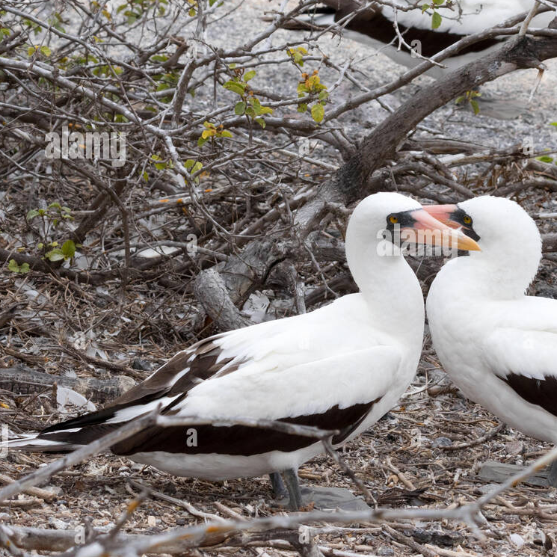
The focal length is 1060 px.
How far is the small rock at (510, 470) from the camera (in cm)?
410.5
